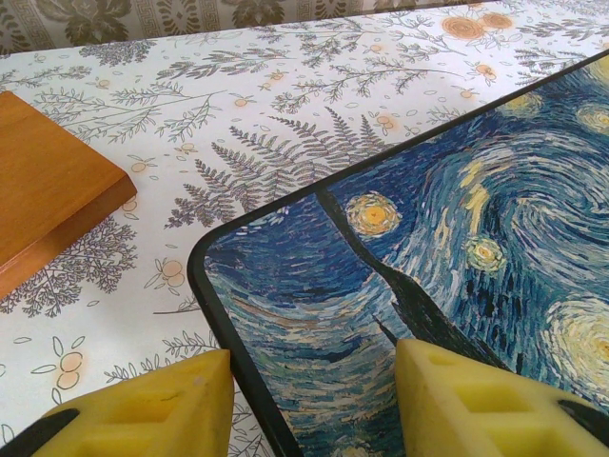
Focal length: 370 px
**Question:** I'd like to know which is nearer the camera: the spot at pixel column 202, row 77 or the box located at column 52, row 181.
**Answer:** For the spot at pixel column 202, row 77 versus the box located at column 52, row 181, closer to the camera is the box located at column 52, row 181.

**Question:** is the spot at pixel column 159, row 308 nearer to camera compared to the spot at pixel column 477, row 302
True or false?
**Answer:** False.

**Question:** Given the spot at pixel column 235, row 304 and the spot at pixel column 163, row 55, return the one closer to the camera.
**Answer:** Between the spot at pixel column 235, row 304 and the spot at pixel column 163, row 55, the lens is nearest to the spot at pixel column 235, row 304.

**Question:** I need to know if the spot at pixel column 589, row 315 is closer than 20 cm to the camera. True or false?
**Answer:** True.

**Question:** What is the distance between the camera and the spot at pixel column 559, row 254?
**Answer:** From where the picture was taken, the spot at pixel column 559, row 254 is about 11.4 cm away.

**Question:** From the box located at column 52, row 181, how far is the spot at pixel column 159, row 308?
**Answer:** The box located at column 52, row 181 and the spot at pixel column 159, row 308 sit about 9.8 cm from each other.

